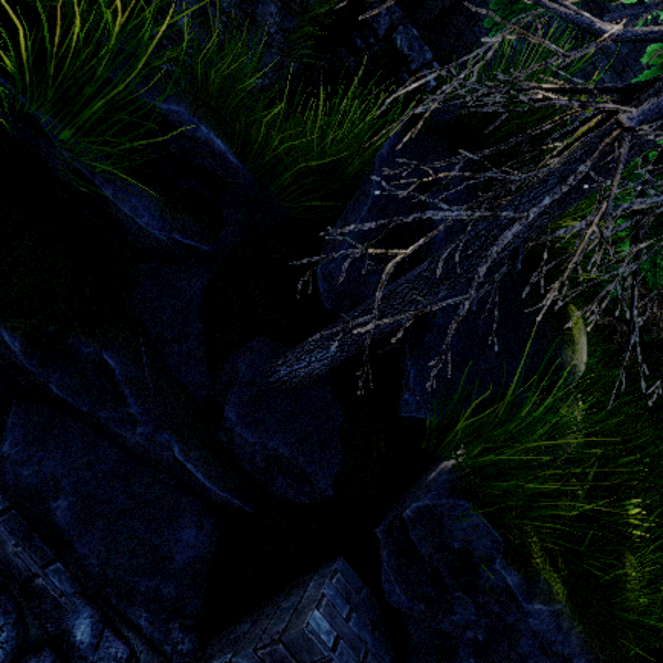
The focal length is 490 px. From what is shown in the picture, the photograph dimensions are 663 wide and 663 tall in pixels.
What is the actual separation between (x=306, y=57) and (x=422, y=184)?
5.69m

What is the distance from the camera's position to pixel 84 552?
287 cm

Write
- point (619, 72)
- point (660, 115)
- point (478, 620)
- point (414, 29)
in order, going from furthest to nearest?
point (414, 29) → point (619, 72) → point (478, 620) → point (660, 115)

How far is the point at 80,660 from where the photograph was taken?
2711 mm

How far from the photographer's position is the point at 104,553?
2.89m

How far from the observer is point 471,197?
3.09 metres

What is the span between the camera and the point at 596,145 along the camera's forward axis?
7.07 feet

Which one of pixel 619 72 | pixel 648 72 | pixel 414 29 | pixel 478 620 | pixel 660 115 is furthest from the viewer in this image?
pixel 414 29

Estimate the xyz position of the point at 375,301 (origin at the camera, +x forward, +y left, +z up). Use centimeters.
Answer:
(273, -26, 16)

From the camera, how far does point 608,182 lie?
1703 mm

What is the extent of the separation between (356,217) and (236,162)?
3.10 ft

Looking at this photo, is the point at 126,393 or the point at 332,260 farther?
the point at 332,260

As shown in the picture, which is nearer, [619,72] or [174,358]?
[174,358]

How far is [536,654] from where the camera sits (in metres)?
2.25

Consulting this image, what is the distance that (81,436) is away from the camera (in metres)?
2.98

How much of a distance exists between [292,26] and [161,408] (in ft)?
19.1

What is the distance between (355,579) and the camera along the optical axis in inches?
104

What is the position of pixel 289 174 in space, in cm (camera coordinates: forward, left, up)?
(363, 27, 110)

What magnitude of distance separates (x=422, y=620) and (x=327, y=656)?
0.49m

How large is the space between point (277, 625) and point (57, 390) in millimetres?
1738

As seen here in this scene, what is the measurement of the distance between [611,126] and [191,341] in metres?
2.62

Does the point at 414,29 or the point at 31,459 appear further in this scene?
the point at 414,29

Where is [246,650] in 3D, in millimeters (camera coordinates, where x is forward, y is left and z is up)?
(2439, 418, -1621)
